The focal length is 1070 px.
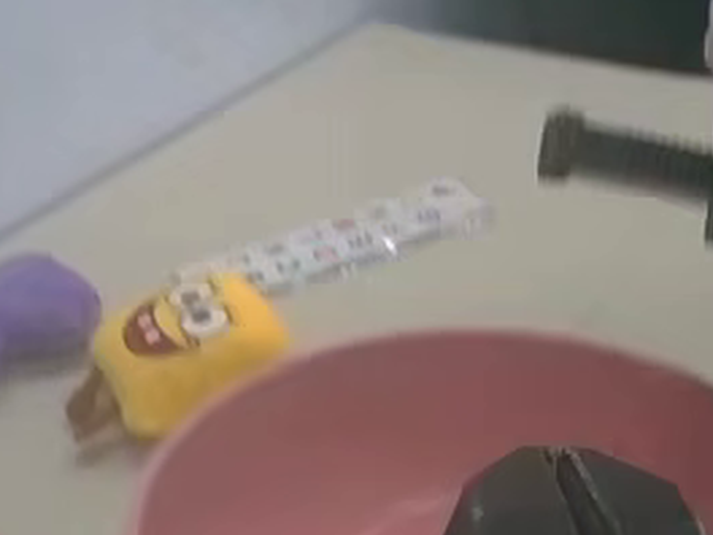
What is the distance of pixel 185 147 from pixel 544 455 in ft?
2.549

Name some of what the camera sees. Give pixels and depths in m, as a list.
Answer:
- white ruler strip (344,236): 0.683 m
- bowl (406,522): 0.213 m

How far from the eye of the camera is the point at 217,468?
0.208 m

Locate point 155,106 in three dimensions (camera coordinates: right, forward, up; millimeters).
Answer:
(-149, 850, 119)

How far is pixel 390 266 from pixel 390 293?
0.090 feet

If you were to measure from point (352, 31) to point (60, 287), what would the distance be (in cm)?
45.3

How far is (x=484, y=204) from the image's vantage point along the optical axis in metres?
0.691

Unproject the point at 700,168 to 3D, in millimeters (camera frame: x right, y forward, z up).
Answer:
(65, 199, 19)

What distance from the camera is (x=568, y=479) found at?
0.080 meters

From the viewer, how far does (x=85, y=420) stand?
1.786ft

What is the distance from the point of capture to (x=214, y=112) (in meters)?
0.892

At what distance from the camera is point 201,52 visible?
87.4 centimetres

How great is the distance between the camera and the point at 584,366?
0.686 ft

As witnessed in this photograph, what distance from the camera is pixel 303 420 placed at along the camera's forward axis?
0.222 metres
